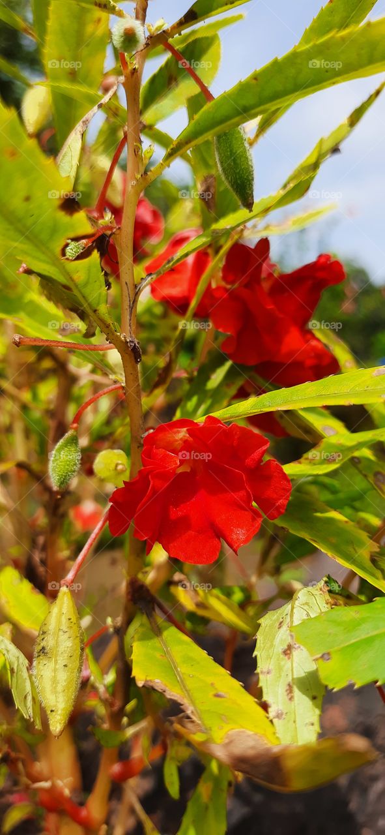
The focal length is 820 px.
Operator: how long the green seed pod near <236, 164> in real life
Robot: 1.9 cm
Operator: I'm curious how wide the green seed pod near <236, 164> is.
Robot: 0.8 cm
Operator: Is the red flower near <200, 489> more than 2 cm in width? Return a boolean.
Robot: True
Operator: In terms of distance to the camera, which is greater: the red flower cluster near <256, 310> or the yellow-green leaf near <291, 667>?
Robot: The red flower cluster
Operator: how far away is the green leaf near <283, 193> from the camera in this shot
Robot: 19.7 cm
